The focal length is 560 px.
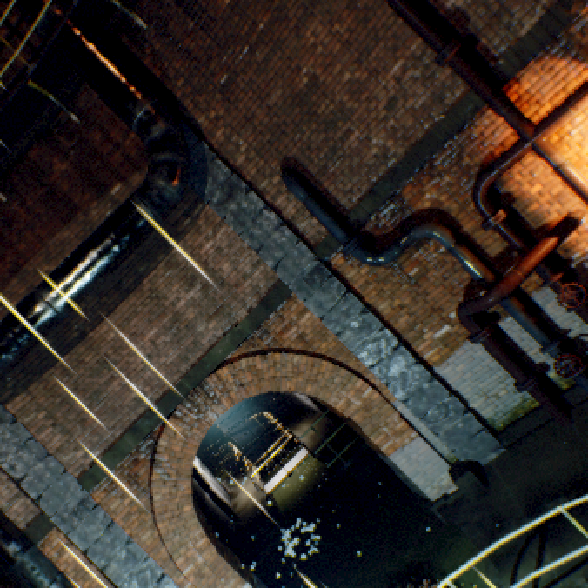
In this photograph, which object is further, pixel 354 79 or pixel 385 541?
pixel 385 541

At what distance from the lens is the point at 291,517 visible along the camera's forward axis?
1590cm

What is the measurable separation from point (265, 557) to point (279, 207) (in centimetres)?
916

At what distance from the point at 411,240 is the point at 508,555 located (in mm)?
4628

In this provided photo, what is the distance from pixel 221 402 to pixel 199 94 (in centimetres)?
509

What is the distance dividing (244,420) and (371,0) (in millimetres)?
20974

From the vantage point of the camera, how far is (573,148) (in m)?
7.86

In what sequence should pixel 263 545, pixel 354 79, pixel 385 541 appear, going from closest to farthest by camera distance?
pixel 354 79
pixel 385 541
pixel 263 545

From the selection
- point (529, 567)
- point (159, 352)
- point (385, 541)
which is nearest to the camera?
point (529, 567)

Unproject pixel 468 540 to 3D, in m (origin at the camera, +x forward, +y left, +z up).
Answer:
(8.72, -2.68, -3.87)

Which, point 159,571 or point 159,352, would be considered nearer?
point 159,571

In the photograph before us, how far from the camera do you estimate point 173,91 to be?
367 inches

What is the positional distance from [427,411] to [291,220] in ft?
12.6

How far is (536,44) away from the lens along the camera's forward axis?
24.4ft

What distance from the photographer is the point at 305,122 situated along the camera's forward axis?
354 inches

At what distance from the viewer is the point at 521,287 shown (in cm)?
879

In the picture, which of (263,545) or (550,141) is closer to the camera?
(550,141)

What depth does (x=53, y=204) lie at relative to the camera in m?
9.49

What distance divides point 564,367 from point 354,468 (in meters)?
6.42

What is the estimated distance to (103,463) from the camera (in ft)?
28.5

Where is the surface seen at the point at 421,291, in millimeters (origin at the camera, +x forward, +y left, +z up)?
(9196, -1943, -22)

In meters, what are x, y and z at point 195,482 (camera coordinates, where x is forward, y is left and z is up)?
(16.12, 3.02, -5.77)

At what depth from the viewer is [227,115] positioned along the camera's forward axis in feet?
30.3
